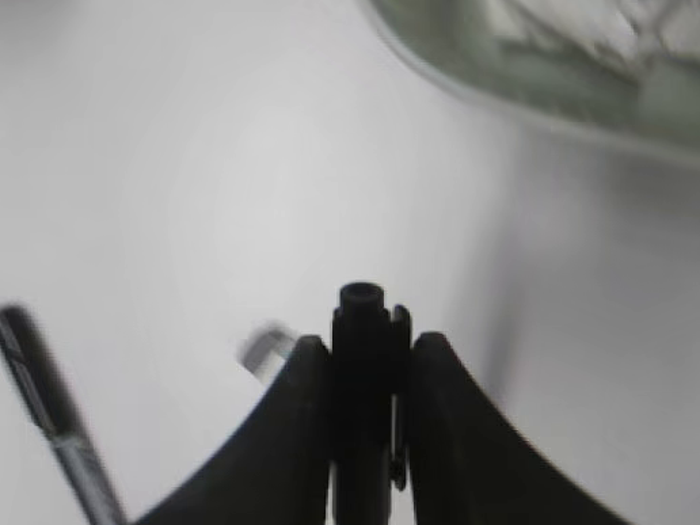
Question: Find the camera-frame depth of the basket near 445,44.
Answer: 7.8 inches

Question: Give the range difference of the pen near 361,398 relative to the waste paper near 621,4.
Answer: -2.0 inches

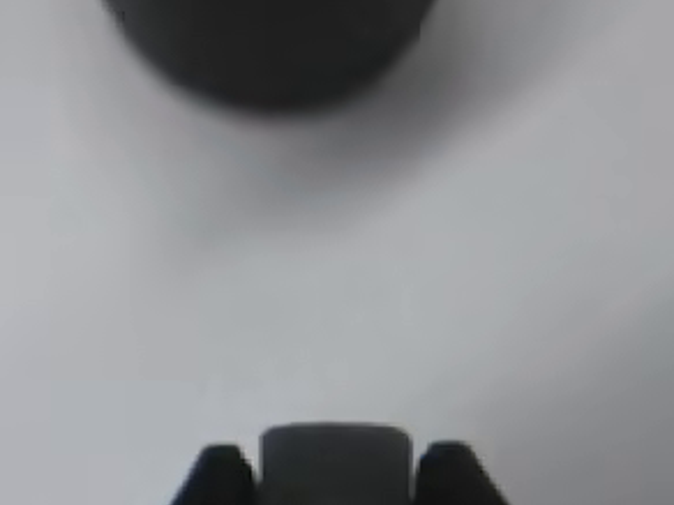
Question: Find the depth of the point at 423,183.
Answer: 9.2 inches

